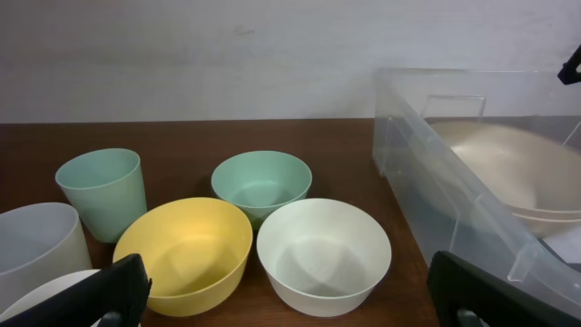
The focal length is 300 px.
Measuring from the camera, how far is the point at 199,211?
1.034ft

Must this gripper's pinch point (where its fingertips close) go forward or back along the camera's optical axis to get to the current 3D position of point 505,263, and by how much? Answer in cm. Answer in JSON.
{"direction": "forward", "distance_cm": 7.6}

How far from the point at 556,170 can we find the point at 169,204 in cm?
46.8

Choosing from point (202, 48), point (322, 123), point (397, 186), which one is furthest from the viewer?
point (322, 123)

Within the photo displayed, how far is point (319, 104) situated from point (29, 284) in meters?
0.515

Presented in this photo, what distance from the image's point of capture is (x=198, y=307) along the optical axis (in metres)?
0.236

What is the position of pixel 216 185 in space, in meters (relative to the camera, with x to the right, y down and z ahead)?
(-0.088, 0.025, 0.349)

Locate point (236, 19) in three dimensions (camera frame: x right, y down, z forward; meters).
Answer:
(-0.097, -0.257, 0.522)

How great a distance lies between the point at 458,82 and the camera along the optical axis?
43.7cm

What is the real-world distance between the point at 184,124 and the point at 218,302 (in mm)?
429

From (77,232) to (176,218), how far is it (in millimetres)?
88

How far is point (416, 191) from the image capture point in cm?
31.7

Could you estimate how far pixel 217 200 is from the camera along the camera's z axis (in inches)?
12.15

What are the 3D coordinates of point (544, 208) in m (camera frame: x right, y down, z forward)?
(0.303, 0.053, 0.349)

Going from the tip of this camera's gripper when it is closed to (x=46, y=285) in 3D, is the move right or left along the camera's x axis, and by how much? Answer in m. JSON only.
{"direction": "left", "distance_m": 0.165}

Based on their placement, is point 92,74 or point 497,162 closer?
point 497,162

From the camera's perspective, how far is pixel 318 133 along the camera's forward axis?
1.869ft

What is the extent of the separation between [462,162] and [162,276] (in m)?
0.281

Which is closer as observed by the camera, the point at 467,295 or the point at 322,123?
the point at 467,295

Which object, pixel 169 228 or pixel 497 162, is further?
pixel 497 162

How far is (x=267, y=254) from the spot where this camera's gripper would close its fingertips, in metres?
0.194

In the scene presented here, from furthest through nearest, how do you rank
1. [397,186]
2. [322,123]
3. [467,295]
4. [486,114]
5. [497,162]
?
1. [322,123]
2. [486,114]
3. [497,162]
4. [397,186]
5. [467,295]

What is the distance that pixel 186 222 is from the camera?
316 mm

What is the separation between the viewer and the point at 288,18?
0.526m

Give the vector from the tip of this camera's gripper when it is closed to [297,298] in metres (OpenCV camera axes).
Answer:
(0.006, 0.075, 0.142)

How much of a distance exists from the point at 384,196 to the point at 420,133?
6.11 inches

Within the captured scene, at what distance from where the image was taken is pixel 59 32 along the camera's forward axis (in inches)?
20.42
